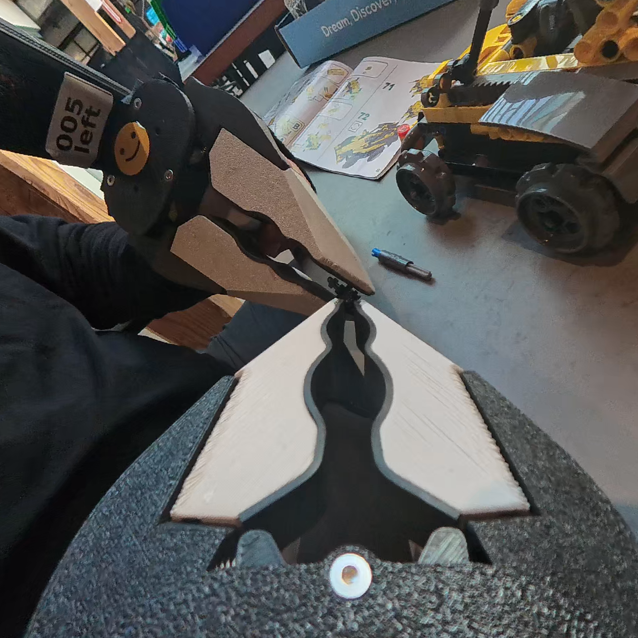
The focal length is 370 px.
closer one? the surface at (348, 157) / the surface at (134, 229) -> The surface at (134, 229)
From the camera's point of view, is the surface at (100, 441) or the surface at (555, 240) farther away? -> The surface at (100, 441)
what is distance of the surface at (131, 279) to the camera -> 375mm
Distance, the surface at (134, 229) to the surface at (131, 279)? -> 193mm
